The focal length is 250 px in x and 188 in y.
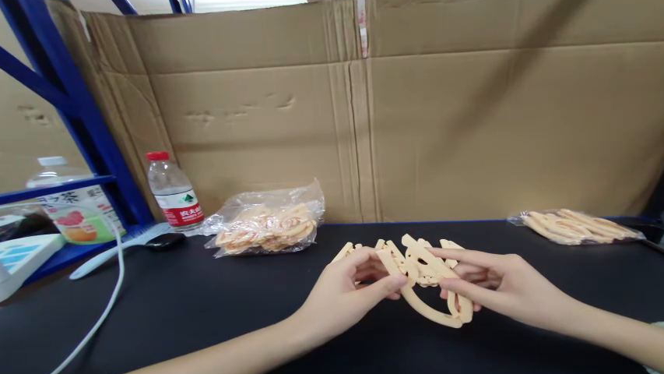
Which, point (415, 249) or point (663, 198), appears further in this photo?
point (663, 198)

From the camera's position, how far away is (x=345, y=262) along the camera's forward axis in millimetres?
244

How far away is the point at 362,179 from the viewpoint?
0.532 m

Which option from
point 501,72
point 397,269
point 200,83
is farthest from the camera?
point 200,83

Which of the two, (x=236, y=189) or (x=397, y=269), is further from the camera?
(x=236, y=189)

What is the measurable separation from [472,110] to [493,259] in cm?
37.2

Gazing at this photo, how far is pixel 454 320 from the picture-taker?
0.230m

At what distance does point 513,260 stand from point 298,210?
0.387m

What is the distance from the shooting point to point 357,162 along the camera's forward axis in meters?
0.523

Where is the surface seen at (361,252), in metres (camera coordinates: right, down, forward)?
(0.032, 0.092, 0.254)

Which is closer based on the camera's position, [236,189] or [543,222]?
[543,222]

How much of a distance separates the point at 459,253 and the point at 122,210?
2.199ft

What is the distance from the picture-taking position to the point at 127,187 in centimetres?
57.9

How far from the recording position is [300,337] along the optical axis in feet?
0.631

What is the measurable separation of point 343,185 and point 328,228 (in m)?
0.135

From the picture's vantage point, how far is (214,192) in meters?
0.614

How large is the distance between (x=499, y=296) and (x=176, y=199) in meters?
0.567

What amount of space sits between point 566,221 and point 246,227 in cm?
61.6

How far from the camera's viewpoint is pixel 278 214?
52.6 cm

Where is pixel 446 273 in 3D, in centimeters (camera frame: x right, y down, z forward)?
(12.1, 12.0, 23.8)

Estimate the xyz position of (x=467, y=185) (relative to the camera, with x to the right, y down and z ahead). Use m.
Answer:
(0.289, -0.005, 0.490)

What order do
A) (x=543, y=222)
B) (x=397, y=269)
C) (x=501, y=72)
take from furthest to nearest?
(x=543, y=222) → (x=501, y=72) → (x=397, y=269)

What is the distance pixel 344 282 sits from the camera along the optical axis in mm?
228
